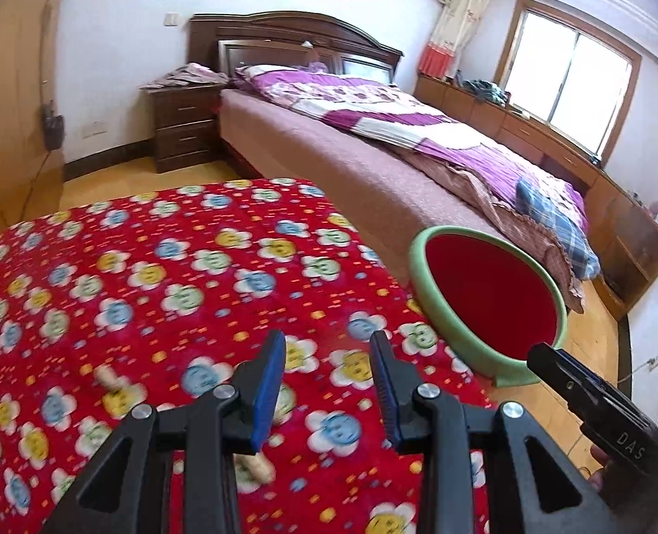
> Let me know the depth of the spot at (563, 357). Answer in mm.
~118 millimeters
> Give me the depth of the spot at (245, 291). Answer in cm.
~26.4 centimeters
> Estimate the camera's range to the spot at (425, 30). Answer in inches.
~88.6 inches
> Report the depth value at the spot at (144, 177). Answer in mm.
~1371 millimeters
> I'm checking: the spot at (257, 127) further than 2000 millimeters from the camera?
nope
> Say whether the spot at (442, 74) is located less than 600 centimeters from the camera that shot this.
yep
